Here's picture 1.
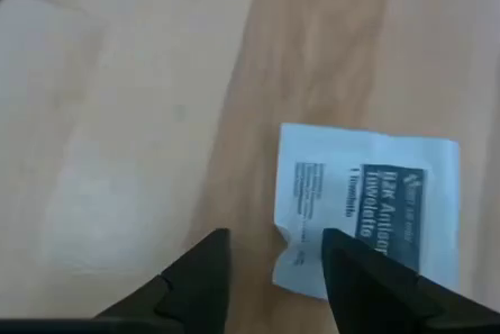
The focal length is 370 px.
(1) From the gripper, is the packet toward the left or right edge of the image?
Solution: right
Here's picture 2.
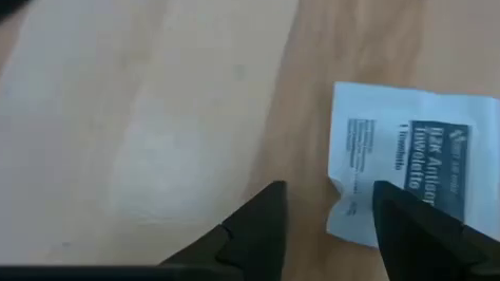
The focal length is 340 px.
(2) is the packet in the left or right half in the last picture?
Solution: right
